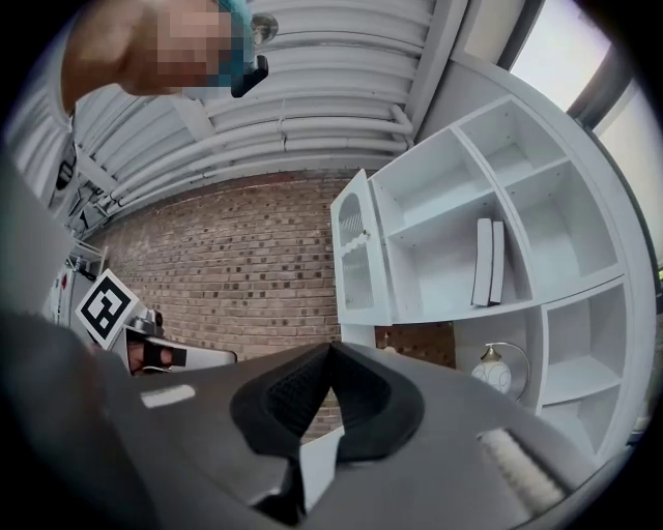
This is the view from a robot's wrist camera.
> How far back from pixel x=452, y=283 is pixel x=308, y=218 along the optical axis? Reply in plain English.
Pixel x=308, y=218 is 59.2 cm farther back.
> How far back from pixel x=363, y=369 is pixel x=403, y=256 along the optical axis? Reply in plain English.
Pixel x=403, y=256 is 54.7 cm farther back.
> How far back from pixel x=344, y=312 is pixel x=219, y=326 along the optical axis? Reply in plain English.
Pixel x=219, y=326 is 21.5 cm farther back.
> Which object has the greater depth, the door located at x=358, y=247 or pixel x=213, y=300? Reply in plain English.
Pixel x=213, y=300 is further away.
> Give the 3D distance separating pixel x=213, y=300 and the door located at x=358, y=247. Reply in plain English.
They're about 104.0 cm apart.
